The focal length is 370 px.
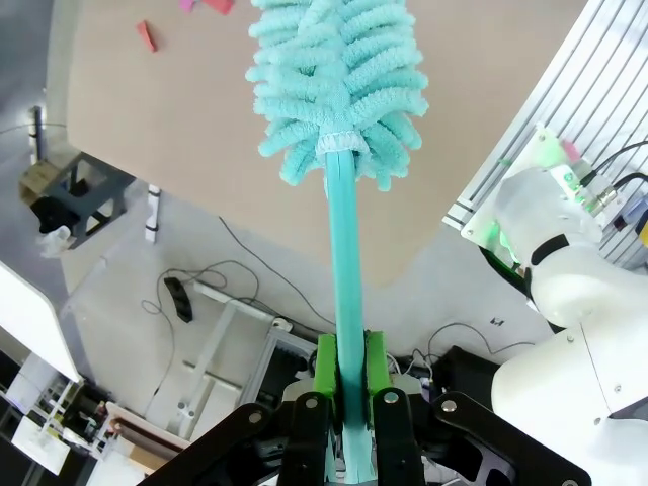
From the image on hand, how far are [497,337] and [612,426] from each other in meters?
1.685

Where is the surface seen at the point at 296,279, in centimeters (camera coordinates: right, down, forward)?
(-16.0, 15.3, 180.2)

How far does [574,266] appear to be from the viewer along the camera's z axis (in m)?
0.361

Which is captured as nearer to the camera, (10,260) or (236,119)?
(236,119)

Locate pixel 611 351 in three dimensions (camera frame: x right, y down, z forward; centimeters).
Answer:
(27.0, 9.8, 26.8)

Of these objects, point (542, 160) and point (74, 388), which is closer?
point (542, 160)

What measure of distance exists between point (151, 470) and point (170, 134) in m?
1.771

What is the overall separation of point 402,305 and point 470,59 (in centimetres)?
150.4

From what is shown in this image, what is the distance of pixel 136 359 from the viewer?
9.520ft

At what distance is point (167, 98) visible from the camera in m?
0.433

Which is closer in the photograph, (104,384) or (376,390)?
(376,390)

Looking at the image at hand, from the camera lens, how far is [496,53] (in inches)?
13.04

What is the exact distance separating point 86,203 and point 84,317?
188.6cm

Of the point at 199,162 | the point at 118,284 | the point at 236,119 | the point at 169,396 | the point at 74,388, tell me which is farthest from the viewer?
the point at 74,388

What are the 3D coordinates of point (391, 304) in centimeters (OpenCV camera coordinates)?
(30.6, 27.0, 176.3)

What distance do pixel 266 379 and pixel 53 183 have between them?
57.31 inches

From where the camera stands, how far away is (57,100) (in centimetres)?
144.5

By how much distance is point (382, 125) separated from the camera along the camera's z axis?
128mm

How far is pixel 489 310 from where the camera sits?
1680mm

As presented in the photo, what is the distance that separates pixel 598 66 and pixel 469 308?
143.4cm

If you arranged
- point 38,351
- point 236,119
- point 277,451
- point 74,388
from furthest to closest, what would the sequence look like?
point 74,388, point 38,351, point 236,119, point 277,451

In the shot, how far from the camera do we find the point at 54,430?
3.520 meters

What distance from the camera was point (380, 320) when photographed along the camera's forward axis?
72.76 inches
